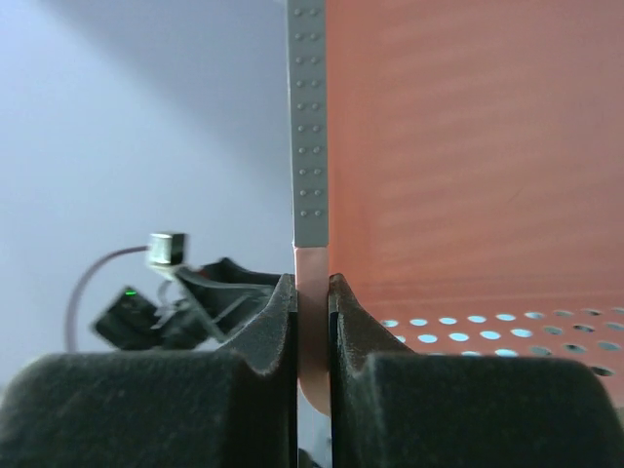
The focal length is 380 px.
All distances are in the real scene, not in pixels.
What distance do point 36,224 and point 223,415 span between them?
0.917 metres

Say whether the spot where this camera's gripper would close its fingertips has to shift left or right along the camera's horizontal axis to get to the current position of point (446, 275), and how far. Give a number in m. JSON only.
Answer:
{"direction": "right", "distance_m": 0.077}

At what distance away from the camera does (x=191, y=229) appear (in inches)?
31.66

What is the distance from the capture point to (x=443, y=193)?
220 mm

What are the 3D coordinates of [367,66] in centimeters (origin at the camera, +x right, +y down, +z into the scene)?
(2.5, -9.0, 19.9)

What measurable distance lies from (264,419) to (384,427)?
0.023 meters

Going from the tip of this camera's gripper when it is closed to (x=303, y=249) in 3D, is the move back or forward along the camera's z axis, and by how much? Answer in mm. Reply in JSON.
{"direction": "back", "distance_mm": 33}

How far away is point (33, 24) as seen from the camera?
2.264 ft

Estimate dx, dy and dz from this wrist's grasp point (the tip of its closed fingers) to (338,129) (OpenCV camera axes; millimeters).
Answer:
(12, -76, 58)

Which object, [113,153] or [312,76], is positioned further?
[113,153]

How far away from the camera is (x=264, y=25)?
2.448 feet

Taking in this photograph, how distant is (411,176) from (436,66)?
0.059 metres

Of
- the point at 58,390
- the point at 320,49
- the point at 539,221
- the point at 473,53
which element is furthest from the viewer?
the point at 539,221

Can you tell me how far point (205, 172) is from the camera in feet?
2.577

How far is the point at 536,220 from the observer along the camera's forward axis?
0.723 ft

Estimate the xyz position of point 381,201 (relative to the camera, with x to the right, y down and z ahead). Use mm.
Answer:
(36, -22, 219)

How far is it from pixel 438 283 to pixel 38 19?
33.73 inches

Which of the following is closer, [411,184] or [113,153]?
[411,184]

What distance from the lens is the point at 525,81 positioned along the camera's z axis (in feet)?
0.669

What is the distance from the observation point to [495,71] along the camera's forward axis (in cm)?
20.1

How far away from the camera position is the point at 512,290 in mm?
224

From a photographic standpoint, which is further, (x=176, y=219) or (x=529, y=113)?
(x=176, y=219)

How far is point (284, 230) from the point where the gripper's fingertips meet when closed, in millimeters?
686

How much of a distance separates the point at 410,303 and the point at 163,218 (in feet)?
2.239

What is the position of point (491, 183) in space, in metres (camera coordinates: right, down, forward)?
(0.099, -0.032, 0.217)

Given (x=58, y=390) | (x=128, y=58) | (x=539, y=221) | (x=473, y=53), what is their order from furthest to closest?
(x=128, y=58) → (x=539, y=221) → (x=473, y=53) → (x=58, y=390)

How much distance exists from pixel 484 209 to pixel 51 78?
0.825m
